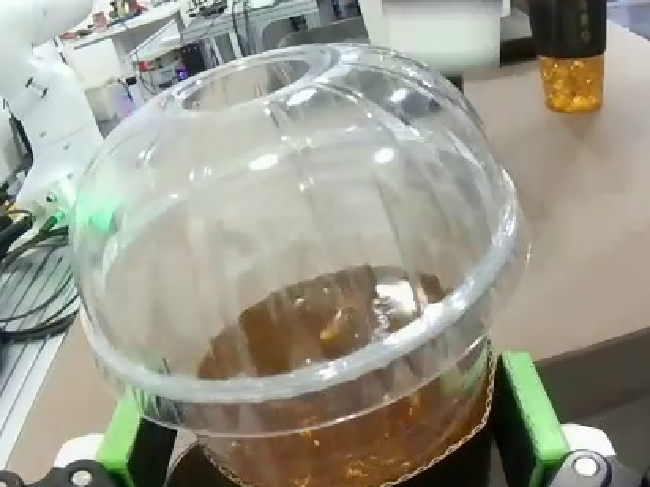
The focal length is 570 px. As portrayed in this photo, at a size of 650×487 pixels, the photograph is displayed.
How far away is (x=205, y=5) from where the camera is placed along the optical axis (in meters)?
2.434

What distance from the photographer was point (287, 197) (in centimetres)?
8.9

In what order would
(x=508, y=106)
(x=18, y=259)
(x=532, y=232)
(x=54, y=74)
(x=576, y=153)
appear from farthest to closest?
(x=18, y=259) → (x=54, y=74) → (x=508, y=106) → (x=576, y=153) → (x=532, y=232)

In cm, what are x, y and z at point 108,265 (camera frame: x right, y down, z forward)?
(-3.7, 0.4, 9.3)

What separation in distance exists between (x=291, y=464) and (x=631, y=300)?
244 millimetres

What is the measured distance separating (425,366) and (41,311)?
0.707 m

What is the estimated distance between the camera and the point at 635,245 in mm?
307

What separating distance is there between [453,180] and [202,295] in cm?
4.5

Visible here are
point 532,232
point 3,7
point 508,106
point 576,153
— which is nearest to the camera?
point 532,232

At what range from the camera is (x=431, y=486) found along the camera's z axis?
10.6cm

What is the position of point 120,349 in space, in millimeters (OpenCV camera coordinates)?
(-34, 18, 90)

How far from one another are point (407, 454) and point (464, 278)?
0.115 feet

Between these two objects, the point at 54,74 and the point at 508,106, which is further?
the point at 54,74

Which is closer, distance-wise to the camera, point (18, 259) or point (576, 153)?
point (576, 153)

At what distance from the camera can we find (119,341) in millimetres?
90

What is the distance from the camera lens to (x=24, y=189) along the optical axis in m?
0.816

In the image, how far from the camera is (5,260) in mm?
740

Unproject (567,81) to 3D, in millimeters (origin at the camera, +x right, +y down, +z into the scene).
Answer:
(211, -140, 454)

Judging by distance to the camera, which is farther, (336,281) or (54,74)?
(54,74)

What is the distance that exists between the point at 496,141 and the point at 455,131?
15.19 inches

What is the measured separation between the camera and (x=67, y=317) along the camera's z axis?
2.102 feet

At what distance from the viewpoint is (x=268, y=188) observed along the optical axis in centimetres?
9.0

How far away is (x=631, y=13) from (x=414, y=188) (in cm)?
449.0
